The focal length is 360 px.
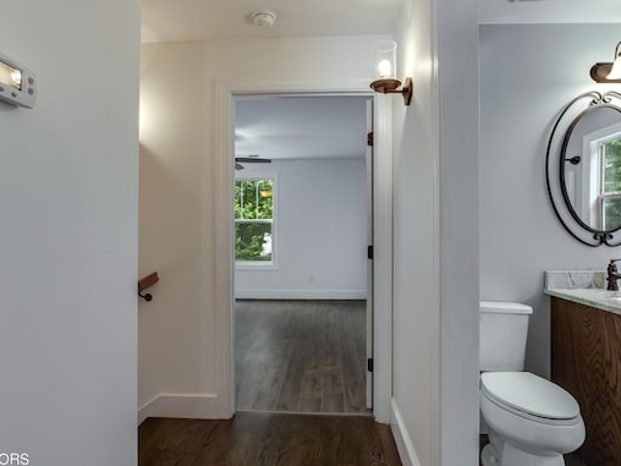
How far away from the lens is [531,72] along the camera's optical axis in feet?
6.84

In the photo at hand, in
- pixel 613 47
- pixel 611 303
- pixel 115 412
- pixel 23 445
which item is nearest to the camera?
pixel 23 445

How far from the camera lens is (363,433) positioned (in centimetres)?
214

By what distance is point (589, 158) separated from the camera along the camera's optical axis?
2.10 meters

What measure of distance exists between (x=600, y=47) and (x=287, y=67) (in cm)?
185

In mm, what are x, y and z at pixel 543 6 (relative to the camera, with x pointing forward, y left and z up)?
(1918, -1268, 1234)

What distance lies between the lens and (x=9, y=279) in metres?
0.75

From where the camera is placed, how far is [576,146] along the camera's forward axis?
2089 millimetres

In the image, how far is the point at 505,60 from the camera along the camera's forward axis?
6.86ft

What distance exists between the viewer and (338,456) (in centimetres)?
192

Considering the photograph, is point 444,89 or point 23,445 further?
point 444,89

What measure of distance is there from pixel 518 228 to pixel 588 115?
2.51 ft

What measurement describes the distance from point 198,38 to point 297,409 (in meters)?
2.50

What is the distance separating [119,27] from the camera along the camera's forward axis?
1.12 meters

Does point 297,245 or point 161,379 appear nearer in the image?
point 161,379

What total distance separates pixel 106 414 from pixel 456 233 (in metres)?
1.24

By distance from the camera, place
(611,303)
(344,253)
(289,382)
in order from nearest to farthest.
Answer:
1. (611,303)
2. (289,382)
3. (344,253)

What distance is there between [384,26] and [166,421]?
2.77m

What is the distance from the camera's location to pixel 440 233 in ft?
4.08

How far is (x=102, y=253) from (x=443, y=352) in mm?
1131

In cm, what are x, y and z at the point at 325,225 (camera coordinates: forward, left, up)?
(635, -27, 14)

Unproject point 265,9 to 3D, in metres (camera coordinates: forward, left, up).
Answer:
(1.96, 0.25, 1.25)

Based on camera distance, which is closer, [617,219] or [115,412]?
[115,412]
